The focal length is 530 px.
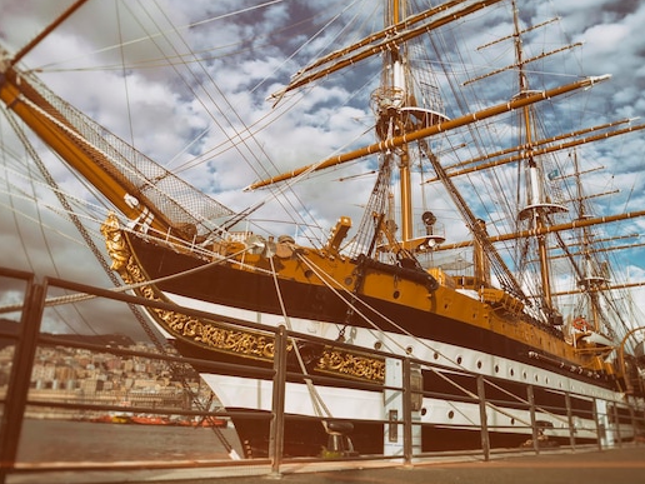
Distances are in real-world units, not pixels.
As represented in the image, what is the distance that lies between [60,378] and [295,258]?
754cm

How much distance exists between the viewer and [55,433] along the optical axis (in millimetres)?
2490

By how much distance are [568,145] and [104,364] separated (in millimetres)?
31200

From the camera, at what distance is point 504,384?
14120 mm

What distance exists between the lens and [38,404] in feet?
7.92

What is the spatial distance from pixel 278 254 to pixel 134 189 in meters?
2.73

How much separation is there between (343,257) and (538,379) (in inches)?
356

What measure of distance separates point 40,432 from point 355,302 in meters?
8.51

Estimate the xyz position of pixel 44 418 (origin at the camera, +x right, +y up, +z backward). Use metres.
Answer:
(-1.26, -0.80, -2.46)

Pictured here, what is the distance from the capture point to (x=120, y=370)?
3310 millimetres

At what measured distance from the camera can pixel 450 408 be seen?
39.5ft

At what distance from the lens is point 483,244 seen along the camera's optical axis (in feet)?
59.8

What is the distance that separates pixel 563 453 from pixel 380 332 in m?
4.22

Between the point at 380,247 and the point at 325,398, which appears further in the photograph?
the point at 380,247

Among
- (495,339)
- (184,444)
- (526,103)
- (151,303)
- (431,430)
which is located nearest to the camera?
(151,303)

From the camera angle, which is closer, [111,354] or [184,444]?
[111,354]

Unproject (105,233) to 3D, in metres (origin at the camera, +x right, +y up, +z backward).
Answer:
(-3.57, 0.15, -8.84)

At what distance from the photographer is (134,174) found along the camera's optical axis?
29.2 ft

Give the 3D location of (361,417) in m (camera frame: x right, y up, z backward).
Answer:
(0.76, -3.35, -10.37)

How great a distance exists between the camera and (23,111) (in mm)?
7319

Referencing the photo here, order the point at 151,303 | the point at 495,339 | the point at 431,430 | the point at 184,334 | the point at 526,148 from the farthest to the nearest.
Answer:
1. the point at 526,148
2. the point at 495,339
3. the point at 431,430
4. the point at 184,334
5. the point at 151,303

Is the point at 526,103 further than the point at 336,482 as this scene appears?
Yes

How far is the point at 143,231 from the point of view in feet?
30.2
